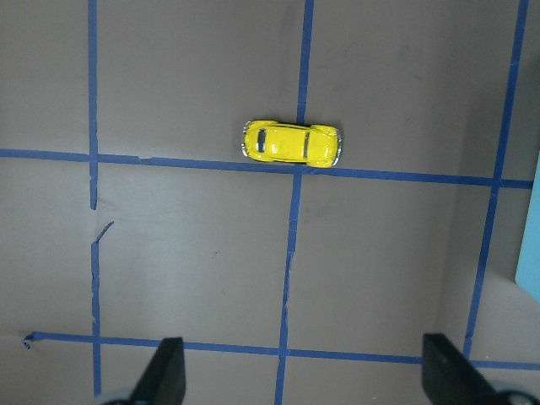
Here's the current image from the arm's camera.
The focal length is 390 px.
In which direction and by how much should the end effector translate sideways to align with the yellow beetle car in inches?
0.5in to the left
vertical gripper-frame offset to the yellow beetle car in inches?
3.7in up
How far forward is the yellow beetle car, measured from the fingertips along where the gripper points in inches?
approx. 11.7in
